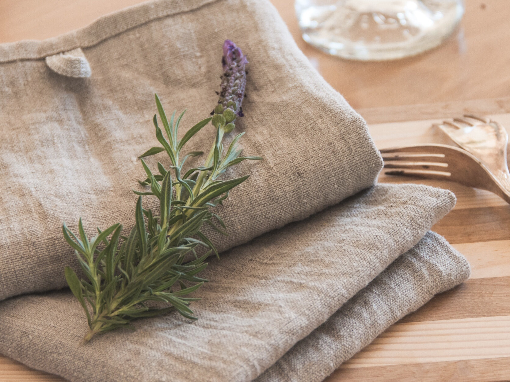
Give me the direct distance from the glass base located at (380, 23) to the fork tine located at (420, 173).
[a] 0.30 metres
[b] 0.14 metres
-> [b] 0.14 metres
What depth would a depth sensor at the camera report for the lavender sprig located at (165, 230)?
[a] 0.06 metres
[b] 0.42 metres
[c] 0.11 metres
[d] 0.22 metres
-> [b] 0.42 metres
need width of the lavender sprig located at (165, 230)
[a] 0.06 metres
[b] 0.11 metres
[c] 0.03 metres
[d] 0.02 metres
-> [a] 0.06 metres
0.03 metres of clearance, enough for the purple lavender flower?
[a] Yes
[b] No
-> [a] Yes
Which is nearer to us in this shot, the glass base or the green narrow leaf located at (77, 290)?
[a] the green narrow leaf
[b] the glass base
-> [a] the green narrow leaf
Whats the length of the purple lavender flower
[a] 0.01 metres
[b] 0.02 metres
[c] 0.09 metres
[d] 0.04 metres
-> [d] 0.04 metres
